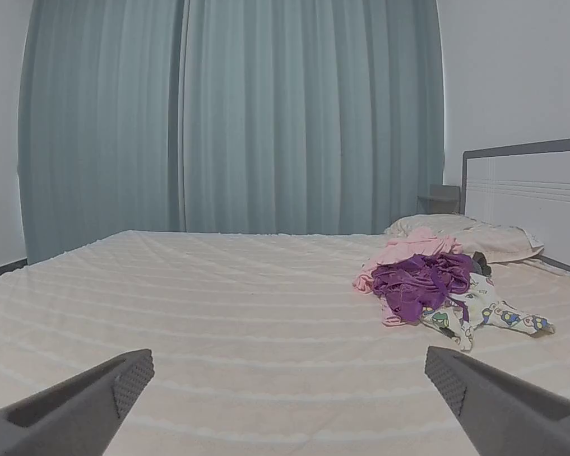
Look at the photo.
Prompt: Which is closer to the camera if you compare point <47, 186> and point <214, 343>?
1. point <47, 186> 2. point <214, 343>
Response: 2. point <214, 343>

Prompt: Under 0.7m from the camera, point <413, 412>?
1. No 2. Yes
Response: 2. Yes

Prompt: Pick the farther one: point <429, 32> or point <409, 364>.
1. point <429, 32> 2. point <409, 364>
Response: 1. point <429, 32>

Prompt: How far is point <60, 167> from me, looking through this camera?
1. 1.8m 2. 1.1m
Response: 1. 1.8m

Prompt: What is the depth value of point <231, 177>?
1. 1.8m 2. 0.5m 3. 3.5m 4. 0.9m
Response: 1. 1.8m

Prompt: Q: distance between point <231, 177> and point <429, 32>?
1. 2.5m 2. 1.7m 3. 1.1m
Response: 2. 1.7m

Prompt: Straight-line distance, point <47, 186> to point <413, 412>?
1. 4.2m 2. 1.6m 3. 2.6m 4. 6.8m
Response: 3. 2.6m

